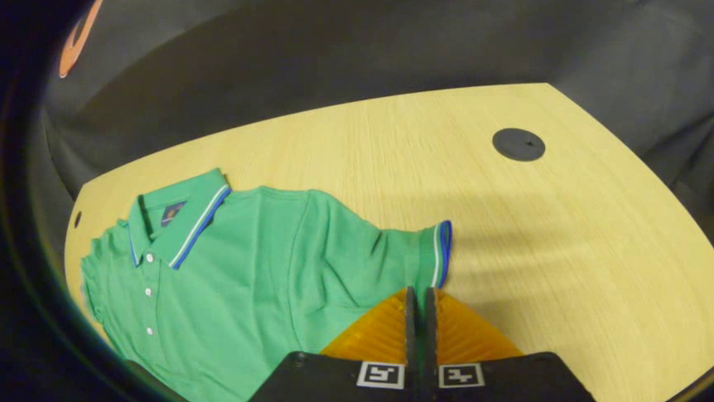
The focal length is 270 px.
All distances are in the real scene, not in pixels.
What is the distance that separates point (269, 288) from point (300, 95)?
0.296 metres

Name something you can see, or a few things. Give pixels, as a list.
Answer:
- sleeve [423, 256]

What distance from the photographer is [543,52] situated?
247 mm

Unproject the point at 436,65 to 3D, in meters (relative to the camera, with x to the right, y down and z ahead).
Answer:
(0.097, -0.208, 0.301)

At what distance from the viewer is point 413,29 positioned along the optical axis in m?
0.255

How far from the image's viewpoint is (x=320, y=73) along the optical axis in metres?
0.320

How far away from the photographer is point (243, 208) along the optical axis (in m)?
0.235

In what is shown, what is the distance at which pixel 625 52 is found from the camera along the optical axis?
0.160 meters

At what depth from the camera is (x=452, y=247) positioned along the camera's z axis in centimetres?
17.6

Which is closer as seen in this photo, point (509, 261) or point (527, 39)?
point (509, 261)

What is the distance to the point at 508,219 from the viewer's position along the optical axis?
0.579 ft

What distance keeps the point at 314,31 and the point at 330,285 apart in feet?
1.019

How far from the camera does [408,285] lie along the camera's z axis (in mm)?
162

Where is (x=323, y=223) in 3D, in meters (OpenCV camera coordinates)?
(-0.027, 0.020, 0.207)

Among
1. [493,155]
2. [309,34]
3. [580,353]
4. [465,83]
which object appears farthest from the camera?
[465,83]

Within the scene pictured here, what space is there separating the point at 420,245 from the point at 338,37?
288 mm

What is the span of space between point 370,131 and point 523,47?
0.844ft

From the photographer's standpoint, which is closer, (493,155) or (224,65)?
(493,155)
